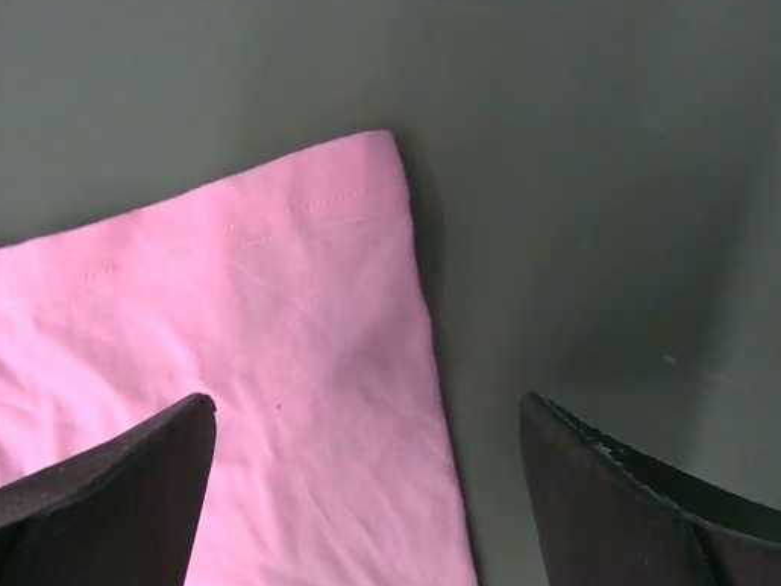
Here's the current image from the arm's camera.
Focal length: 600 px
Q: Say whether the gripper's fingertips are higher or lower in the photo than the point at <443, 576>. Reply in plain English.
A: The gripper's fingertips are higher in the photo.
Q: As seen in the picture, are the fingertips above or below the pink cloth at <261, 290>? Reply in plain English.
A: In the picture, the fingertips are below the pink cloth at <261, 290>.
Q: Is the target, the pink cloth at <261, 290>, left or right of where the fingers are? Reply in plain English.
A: Measured against the claw, the pink cloth at <261, 290> lies left.
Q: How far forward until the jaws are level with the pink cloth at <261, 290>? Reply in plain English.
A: Projected onto the approach axis, the distance from the fingertips to the pink cloth at <261, 290> comes to 4.2 centimetres.
